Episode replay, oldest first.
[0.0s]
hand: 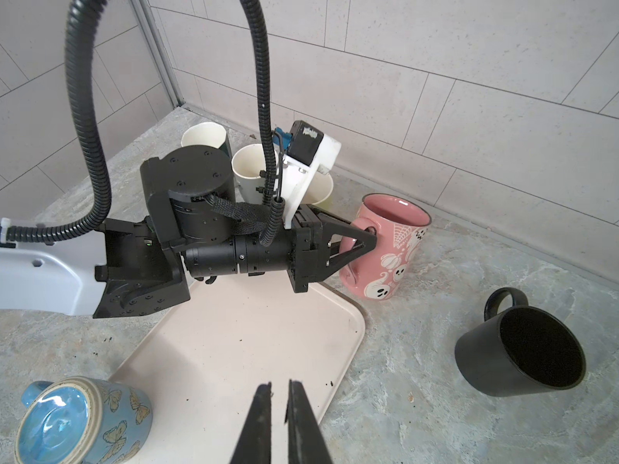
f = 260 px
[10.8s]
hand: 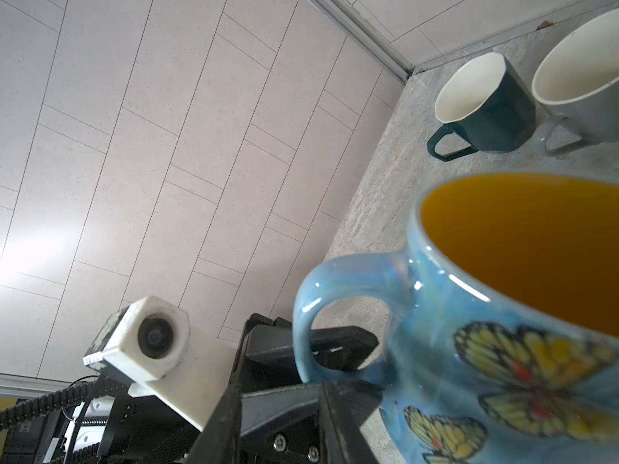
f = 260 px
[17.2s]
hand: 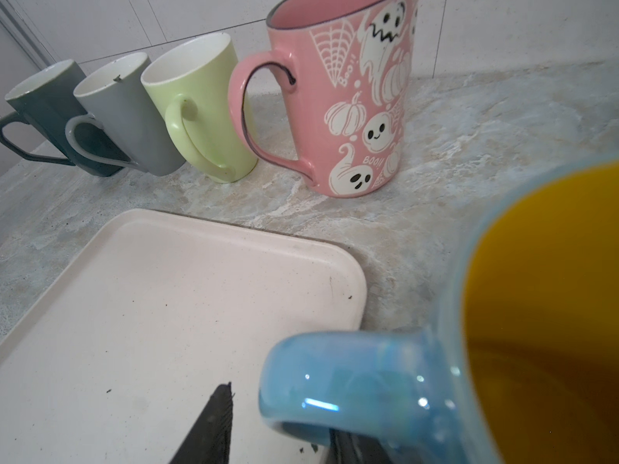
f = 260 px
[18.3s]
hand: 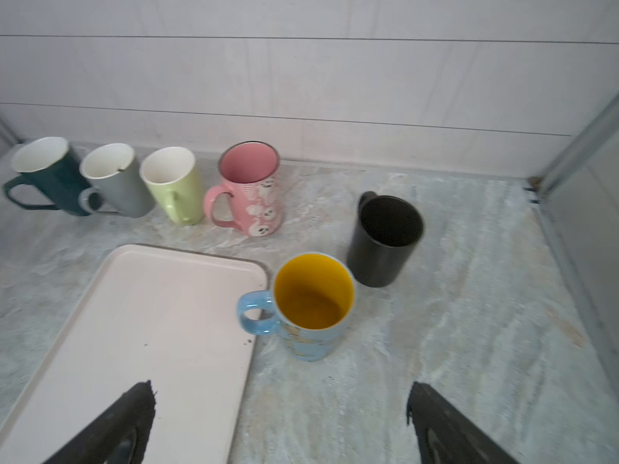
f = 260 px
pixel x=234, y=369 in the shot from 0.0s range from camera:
354 millimetres
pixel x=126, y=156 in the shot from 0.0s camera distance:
603 millimetres
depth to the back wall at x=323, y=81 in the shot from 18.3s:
472 millimetres
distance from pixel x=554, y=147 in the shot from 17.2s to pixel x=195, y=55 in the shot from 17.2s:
307 millimetres
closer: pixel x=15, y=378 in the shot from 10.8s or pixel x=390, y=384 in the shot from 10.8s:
pixel x=390, y=384 in the shot from 10.8s
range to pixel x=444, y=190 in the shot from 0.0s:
530 millimetres
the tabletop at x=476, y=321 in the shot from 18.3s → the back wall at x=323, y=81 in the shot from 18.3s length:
421 millimetres
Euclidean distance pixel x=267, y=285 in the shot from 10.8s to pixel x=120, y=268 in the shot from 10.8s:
373 millimetres
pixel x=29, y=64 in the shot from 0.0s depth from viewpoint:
468 millimetres
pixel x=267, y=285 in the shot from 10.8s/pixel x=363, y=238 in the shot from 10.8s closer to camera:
pixel x=363, y=238 in the shot from 10.8s
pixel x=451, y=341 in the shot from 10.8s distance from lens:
84 millimetres
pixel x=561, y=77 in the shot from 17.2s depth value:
272 millimetres
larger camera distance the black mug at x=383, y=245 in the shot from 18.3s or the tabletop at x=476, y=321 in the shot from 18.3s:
the tabletop
